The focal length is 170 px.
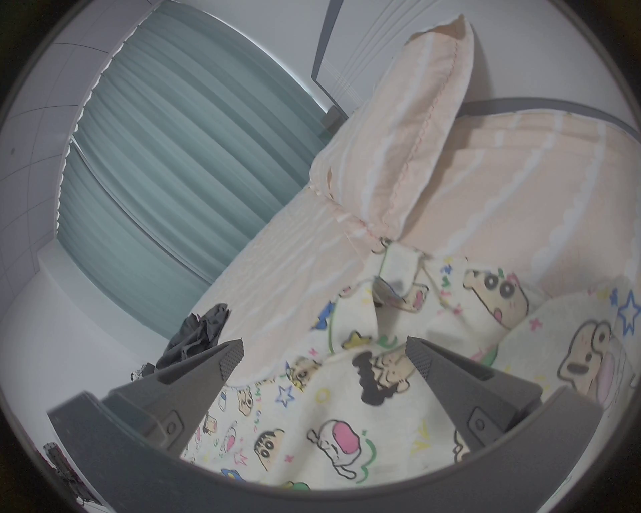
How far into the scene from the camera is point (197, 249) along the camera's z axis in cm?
136.2

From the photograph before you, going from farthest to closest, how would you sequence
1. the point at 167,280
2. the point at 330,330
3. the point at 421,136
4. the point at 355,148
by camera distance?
the point at 167,280 > the point at 355,148 > the point at 421,136 > the point at 330,330

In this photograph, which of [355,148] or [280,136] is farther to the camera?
[280,136]

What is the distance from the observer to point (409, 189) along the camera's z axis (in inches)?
7.77

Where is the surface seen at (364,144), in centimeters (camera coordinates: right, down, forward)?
(6.5, -16.3, 22.1)

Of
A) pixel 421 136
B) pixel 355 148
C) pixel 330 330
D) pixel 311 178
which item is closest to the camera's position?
pixel 330 330

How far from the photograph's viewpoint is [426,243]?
163mm

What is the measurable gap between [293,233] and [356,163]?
302 mm

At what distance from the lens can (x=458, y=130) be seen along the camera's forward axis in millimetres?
220

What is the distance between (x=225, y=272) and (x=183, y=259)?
68.6cm

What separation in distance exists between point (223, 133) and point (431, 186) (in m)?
1.399

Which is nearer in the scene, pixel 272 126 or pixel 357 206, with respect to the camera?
pixel 357 206

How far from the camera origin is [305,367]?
0.409 feet

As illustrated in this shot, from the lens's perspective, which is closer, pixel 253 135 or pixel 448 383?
pixel 448 383

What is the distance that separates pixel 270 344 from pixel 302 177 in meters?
1.283

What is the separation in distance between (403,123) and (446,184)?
10.1 centimetres

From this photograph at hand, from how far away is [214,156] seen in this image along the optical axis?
104.6 centimetres

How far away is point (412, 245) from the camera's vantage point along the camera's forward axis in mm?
174

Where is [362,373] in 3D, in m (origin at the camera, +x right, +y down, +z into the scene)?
(0.030, 0.084, 0.108)

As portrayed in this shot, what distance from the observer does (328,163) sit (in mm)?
396

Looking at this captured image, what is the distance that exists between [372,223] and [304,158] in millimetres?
1226

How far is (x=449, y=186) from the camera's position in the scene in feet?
0.611

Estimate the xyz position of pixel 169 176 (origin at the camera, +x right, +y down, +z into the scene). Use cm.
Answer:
(-119.1, -63.6, 101.6)
